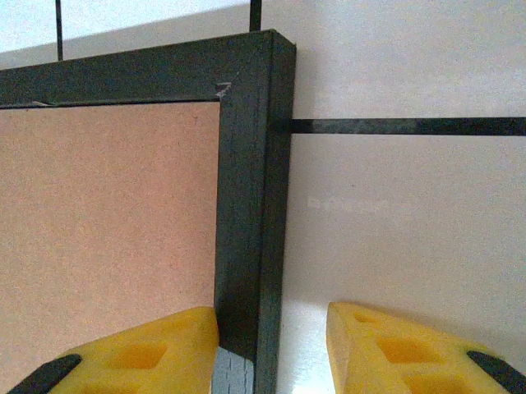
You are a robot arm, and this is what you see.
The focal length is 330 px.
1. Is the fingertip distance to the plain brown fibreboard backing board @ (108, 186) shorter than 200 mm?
yes
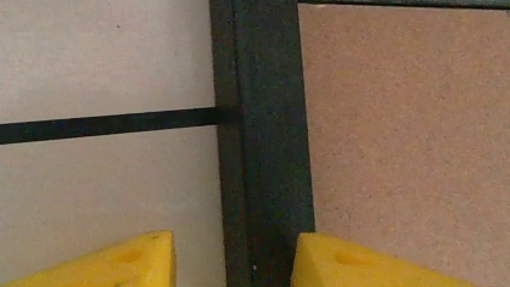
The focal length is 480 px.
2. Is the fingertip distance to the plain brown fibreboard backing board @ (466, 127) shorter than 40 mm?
no
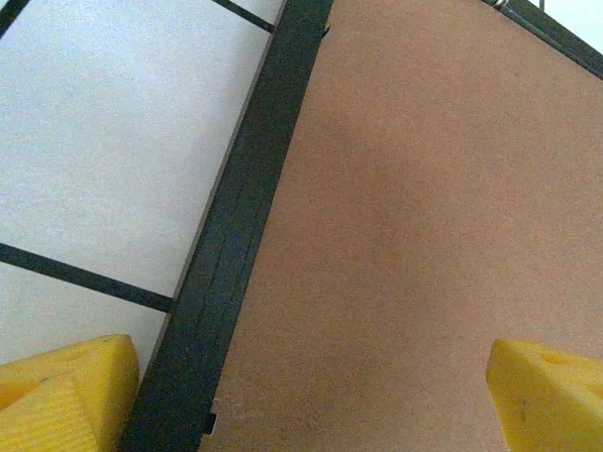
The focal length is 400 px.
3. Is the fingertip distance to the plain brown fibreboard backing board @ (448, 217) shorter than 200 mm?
yes
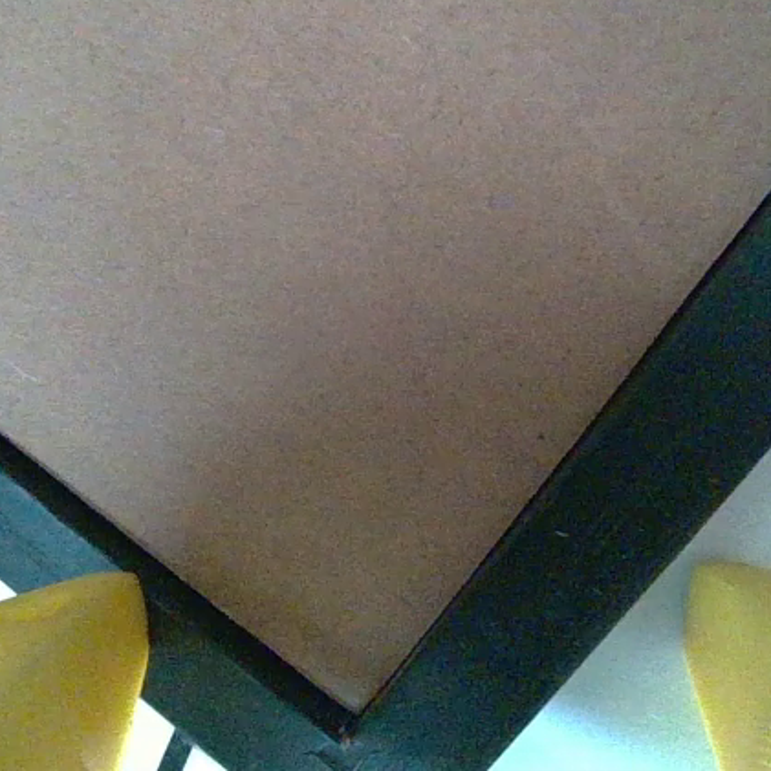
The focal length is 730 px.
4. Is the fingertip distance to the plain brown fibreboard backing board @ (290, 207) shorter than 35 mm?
no
